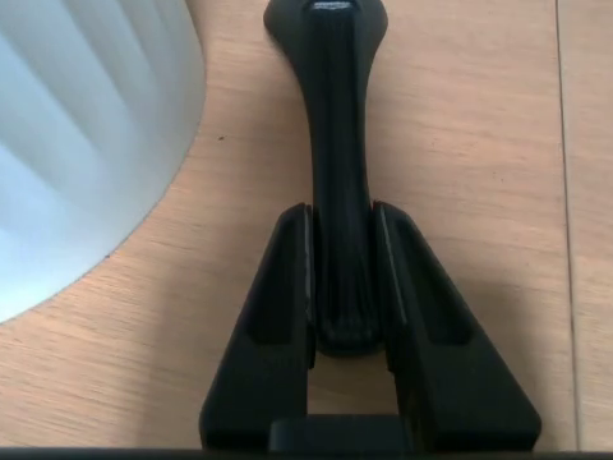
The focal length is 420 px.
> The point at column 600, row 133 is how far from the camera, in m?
The depth of the point at column 600, row 133 is 0.143 metres.
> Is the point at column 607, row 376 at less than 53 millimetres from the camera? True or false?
false
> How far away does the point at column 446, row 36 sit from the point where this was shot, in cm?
The depth of the point at column 446, row 36 is 16.7 centimetres.
